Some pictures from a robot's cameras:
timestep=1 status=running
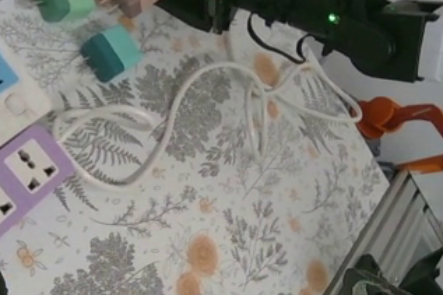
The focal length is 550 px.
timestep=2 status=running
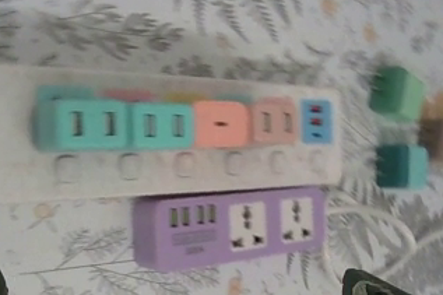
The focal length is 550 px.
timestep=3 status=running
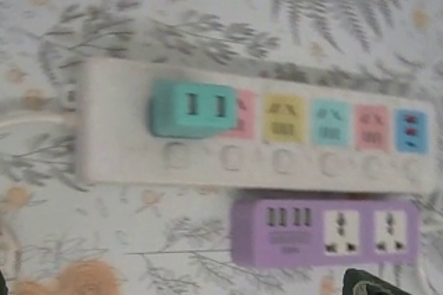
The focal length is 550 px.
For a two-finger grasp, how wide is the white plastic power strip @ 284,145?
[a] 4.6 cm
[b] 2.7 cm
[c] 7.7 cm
[c]
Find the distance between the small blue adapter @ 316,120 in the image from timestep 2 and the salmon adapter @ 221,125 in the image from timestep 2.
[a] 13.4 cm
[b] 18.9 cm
[a]
